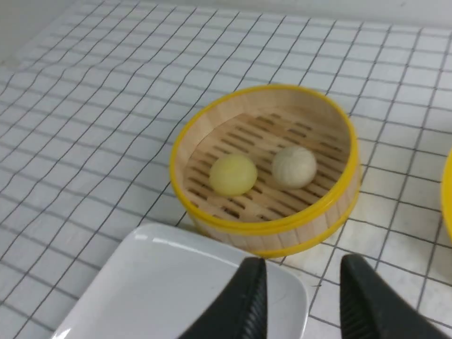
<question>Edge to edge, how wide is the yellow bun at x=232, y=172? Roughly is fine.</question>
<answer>Around 55mm, I'd say.</answer>
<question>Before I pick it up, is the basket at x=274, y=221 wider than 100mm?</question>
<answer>Yes</answer>
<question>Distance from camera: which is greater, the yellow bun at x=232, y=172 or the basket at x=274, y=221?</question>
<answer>The yellow bun is deeper.</answer>
